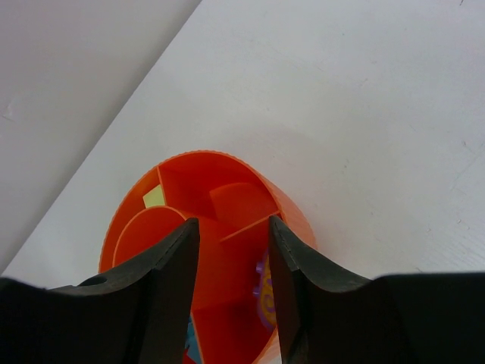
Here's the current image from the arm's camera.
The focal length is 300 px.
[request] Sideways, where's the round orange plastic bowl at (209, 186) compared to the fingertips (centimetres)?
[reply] 2.5 cm left.
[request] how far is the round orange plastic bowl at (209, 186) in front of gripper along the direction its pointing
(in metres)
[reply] Approx. 0.087 m.
